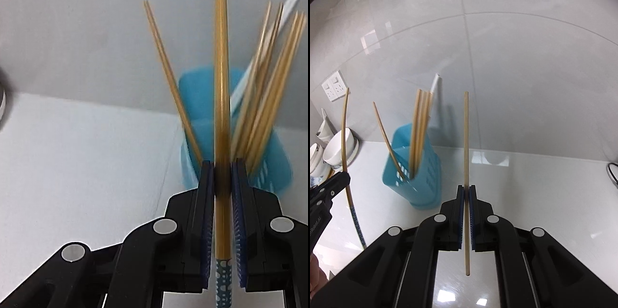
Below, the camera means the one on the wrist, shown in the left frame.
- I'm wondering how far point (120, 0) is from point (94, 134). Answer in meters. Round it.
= 0.20
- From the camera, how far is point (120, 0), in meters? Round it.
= 0.31
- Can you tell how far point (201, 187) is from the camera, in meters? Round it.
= 0.10
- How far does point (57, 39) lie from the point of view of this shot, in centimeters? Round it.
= 38
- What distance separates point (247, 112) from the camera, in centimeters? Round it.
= 26
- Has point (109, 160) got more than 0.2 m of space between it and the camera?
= Yes
